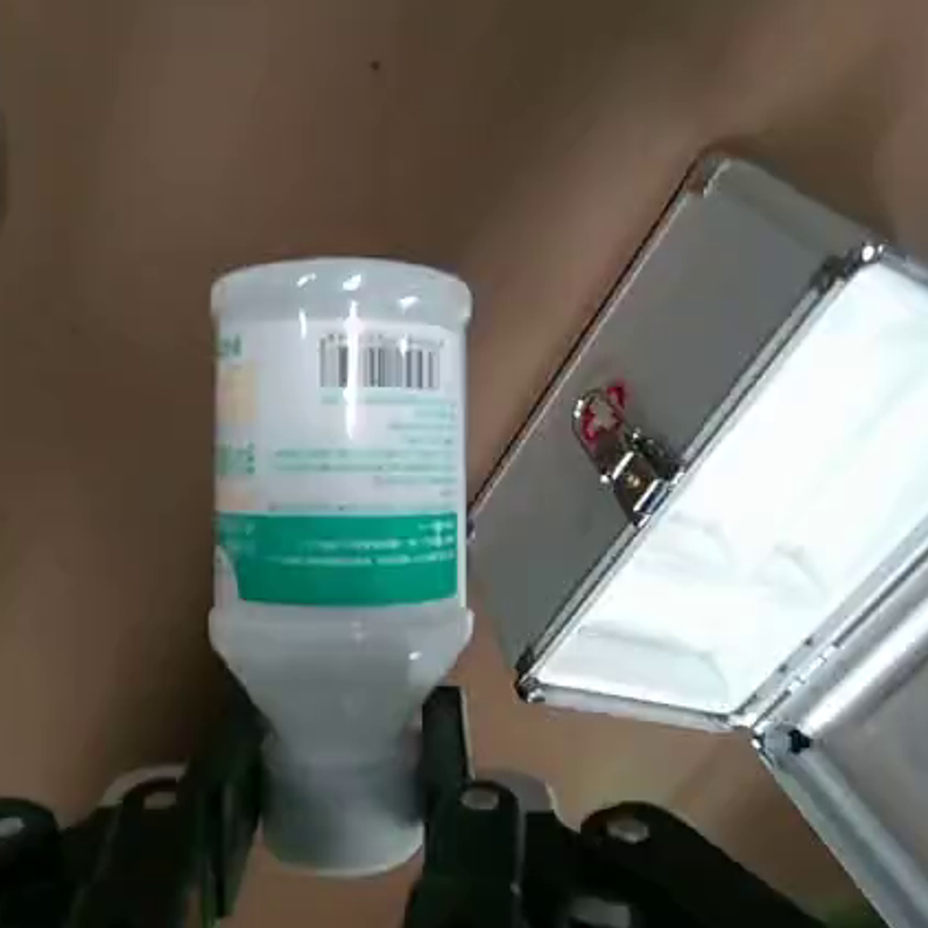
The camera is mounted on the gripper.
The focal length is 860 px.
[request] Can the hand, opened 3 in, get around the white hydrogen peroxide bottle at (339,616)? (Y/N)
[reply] Y
